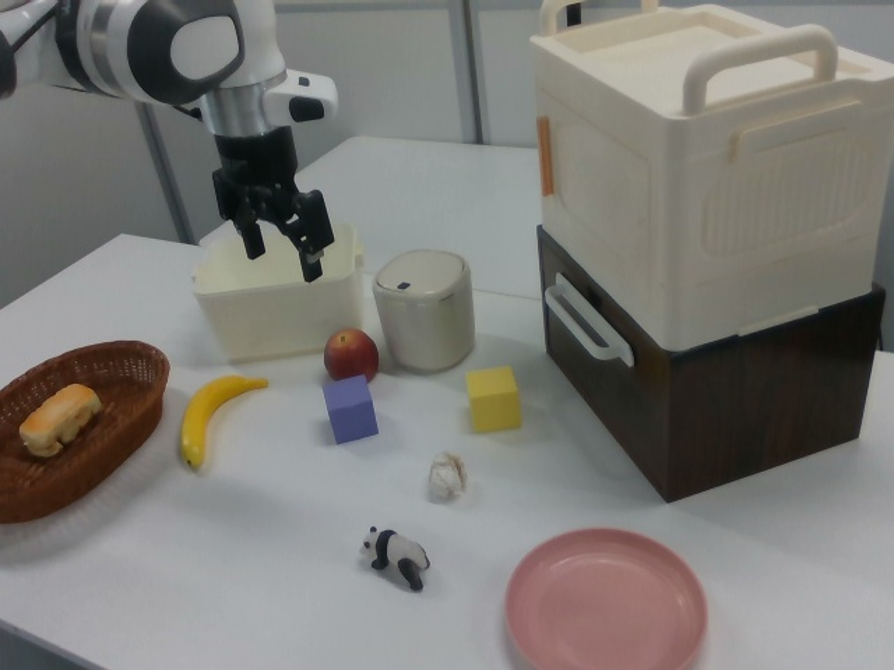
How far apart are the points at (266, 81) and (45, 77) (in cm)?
18.6
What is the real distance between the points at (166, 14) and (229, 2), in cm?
6.9
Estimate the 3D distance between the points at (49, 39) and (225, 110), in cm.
15.3
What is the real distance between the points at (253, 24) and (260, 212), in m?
0.202
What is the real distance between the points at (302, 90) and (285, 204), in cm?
11.7
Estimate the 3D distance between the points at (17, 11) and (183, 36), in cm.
14.9
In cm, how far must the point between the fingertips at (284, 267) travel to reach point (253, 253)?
4.4
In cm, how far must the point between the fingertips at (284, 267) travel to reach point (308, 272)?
5.2
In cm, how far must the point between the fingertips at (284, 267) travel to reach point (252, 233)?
5.3
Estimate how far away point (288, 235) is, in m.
0.867
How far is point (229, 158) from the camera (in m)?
0.823
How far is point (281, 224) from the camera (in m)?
0.861
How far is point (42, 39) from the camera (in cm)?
70.9
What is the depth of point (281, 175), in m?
0.837
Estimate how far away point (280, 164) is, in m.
0.831
